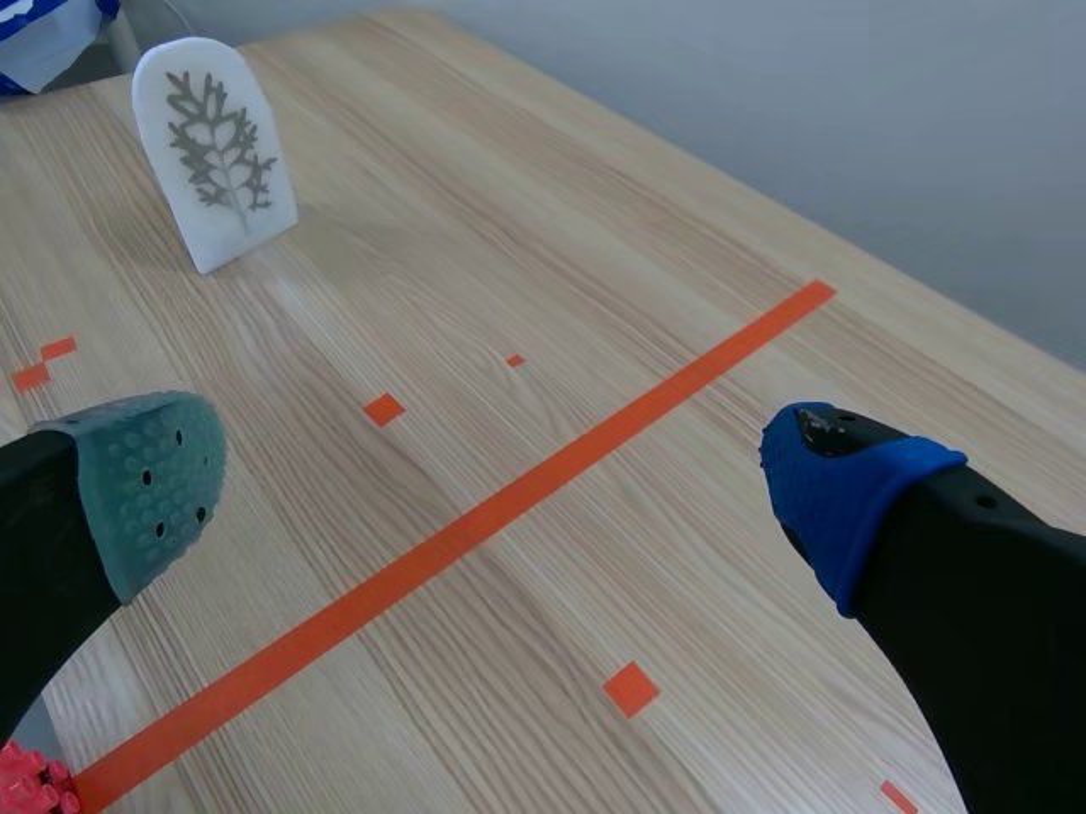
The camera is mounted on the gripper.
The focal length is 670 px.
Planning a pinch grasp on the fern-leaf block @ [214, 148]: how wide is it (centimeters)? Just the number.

9.0

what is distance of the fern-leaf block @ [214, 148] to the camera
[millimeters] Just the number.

446

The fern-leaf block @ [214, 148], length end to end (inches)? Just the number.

5.6

